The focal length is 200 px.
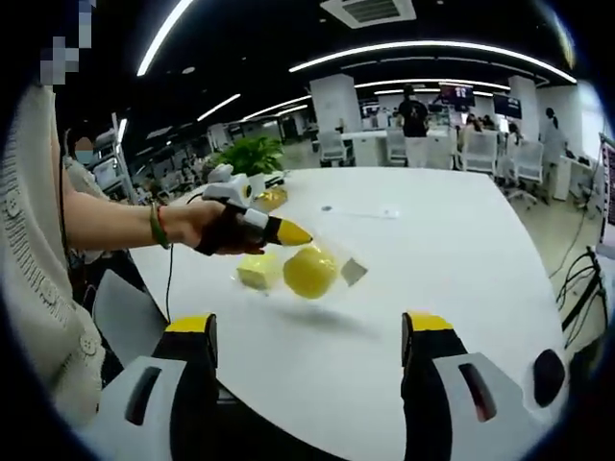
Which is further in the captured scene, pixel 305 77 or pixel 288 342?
pixel 305 77

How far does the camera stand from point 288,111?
5010 mm

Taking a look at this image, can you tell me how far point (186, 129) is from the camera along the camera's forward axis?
4404mm

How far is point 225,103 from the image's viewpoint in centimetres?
441.3

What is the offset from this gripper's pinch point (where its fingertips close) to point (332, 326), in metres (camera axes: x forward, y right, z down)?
(0.181, 0.027, 0.108)

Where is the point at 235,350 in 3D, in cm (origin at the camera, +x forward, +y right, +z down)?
(29.1, -12.7, 21.2)

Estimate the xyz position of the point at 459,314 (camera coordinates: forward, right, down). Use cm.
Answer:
(24.7, 25.2, 14.4)

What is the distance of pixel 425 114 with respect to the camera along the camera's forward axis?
212.0 cm

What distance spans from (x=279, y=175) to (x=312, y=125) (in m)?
4.733

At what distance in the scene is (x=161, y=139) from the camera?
4.102 meters

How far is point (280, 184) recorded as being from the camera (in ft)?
3.764

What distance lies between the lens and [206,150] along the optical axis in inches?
191.02

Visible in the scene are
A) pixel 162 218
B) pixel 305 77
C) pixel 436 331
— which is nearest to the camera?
pixel 436 331

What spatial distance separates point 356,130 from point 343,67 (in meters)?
1.884

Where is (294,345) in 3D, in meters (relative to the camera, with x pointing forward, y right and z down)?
(0.288, -0.023, 0.189)

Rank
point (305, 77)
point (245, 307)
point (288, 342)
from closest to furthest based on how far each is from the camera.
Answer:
point (288, 342), point (245, 307), point (305, 77)

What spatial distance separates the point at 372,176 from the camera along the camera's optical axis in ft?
3.171

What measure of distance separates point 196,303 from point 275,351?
0.816ft

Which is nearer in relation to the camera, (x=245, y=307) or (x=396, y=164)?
(x=245, y=307)

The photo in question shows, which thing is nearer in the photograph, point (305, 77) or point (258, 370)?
point (258, 370)

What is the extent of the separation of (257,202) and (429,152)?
8.755 ft

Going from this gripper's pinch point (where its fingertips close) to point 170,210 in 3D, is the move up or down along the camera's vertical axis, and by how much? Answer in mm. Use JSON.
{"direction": "up", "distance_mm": 81}

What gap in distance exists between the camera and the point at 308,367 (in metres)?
0.247

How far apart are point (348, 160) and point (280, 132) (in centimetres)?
280.0

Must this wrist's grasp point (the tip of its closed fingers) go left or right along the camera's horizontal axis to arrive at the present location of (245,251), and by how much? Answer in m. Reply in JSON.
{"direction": "left", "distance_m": 0.109}

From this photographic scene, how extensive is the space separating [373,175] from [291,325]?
2.820 feet

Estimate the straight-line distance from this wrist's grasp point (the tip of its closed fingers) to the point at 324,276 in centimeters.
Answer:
14.7
